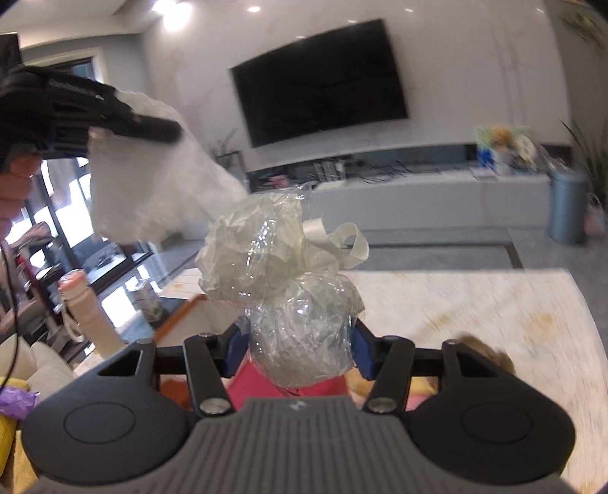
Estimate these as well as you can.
What distance is the spot near (300, 342) from the camera at?

~0.4 ft.

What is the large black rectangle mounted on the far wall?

A television

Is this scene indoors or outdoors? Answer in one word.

Indoors

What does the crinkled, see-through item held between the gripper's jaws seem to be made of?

It seems to be made of thin, clear plastic.

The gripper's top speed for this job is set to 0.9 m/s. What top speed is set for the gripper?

0.9 m/s

